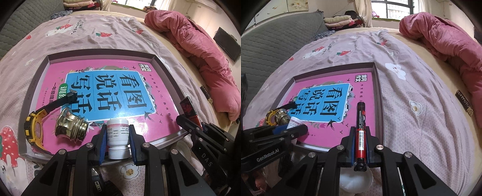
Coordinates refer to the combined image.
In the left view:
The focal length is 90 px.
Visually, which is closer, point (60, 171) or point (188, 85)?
point (60, 171)

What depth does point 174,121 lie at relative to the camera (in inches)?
6.34

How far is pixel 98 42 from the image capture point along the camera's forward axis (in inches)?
10.56

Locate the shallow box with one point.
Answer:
(49,58)

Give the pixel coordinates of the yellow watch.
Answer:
(33,128)

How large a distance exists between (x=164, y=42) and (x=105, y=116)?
0.657 m

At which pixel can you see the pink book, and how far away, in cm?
(105, 90), 16.8 cm

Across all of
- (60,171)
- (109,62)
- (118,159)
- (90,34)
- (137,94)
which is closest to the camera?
(60,171)

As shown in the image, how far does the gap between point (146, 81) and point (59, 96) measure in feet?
0.608

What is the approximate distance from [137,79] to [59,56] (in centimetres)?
20.2

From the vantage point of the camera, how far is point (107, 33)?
32.0 centimetres

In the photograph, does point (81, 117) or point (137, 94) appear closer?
point (81, 117)

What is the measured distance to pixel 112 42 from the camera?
0.286 metres

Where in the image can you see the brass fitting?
(70,126)

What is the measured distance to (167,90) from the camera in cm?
20.2

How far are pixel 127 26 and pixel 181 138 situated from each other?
2.031 feet

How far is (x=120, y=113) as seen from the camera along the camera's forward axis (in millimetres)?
150

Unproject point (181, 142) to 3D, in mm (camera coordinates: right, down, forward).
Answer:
(130, 82, 149)

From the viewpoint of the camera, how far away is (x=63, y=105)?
5.39 inches

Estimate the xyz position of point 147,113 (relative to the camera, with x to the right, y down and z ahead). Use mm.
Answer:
(51, 19, 160)

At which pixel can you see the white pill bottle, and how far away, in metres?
(117,136), 0.095 metres

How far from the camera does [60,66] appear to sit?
18.0 centimetres
